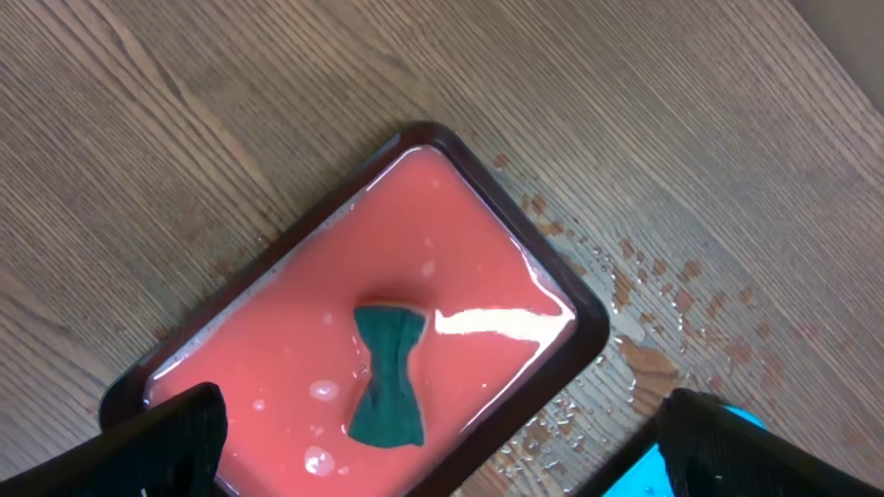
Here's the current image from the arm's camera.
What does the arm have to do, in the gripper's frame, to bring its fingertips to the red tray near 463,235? Right by 1.4 cm, then down by 5.4 cm, then forward by 21.0 cm
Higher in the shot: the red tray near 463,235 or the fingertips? The red tray near 463,235
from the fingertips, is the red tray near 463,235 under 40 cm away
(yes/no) Yes
